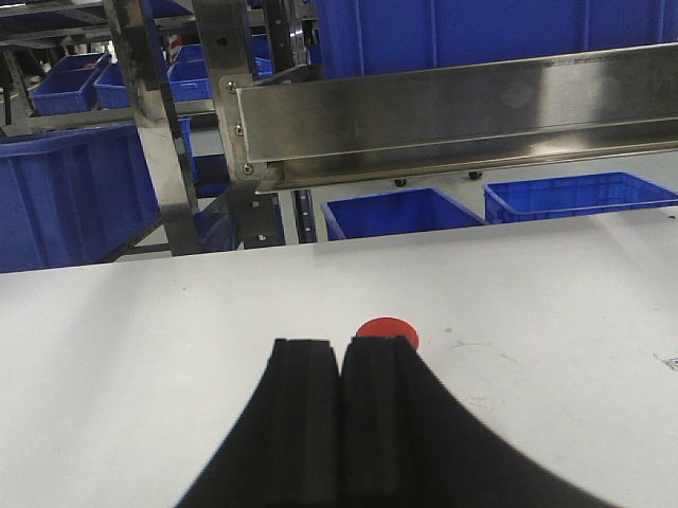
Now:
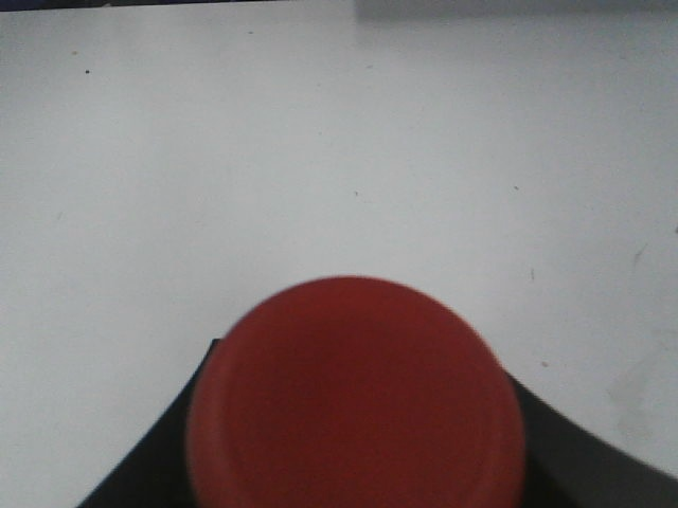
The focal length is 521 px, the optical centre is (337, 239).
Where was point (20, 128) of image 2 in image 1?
[171, 310]
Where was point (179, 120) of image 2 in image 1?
[241, 299]
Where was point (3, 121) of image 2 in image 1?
[164, 307]
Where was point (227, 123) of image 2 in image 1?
[262, 298]
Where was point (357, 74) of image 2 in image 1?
[317, 272]
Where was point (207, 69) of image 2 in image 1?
[250, 276]
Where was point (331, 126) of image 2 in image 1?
[307, 295]
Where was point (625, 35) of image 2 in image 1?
[429, 246]
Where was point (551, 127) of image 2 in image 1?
[397, 287]
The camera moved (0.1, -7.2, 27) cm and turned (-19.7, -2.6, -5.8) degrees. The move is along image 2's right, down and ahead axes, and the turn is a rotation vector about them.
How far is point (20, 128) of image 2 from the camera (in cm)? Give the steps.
Same point in image 1: (171, 310)
Lens distortion: small
Corrected for the turn = (171, 310) rotated by (19.7, 2.6, 5.8) degrees = (197, 113)
Disparity in x = 197 − 20 = 177 px
Pixels from centre = 197 − 337 = -140 px
Depth = (focal length × move right − pixels from centre × move ahead) ÷ disparity = (521 × 0.1 − (-140) × 27) ÷ 177 = (52.1 − (-3780)) ÷ 177 = 3832.1 ÷ 177 = 21.7 cm
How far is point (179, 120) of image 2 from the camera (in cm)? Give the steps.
Same point in image 1: (241, 299)
Lens distortion: small
Corrected for the turn = (241, 299) rotated by (19.7, 2.6, 5.8) degrees = (267, 109)
Disparity in x = 267 − 179 = 88 px
Pixels from centre = 267 − 337 = -70 px
Depth = (focal length × move right − pixels from centre × move ahead) ÷ disparity = (521 × 0.1 − (-70) × 27) ÷ 88 = (52.1 − (-1890)) ÷ 88 = 1942.1 ÷ 88 = 22.1 cm
